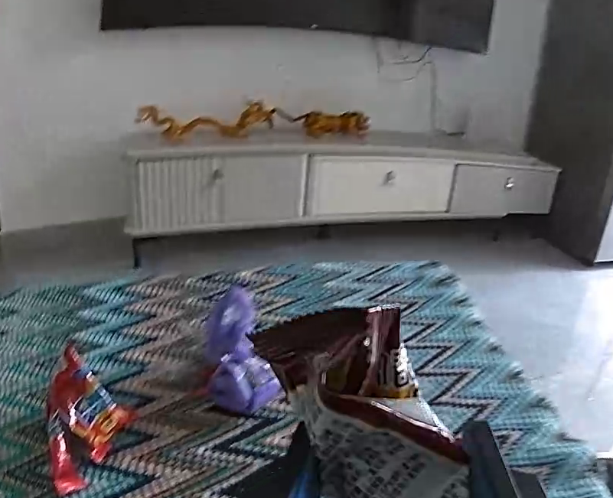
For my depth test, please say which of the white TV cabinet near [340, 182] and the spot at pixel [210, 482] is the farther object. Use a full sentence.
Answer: Between the white TV cabinet near [340, 182] and the spot at pixel [210, 482], the greater distance from the camera belongs to the white TV cabinet near [340, 182].
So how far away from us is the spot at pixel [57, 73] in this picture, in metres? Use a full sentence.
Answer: The spot at pixel [57, 73] lies at roughly 1.46 metres from the camera.
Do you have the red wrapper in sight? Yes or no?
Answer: Yes
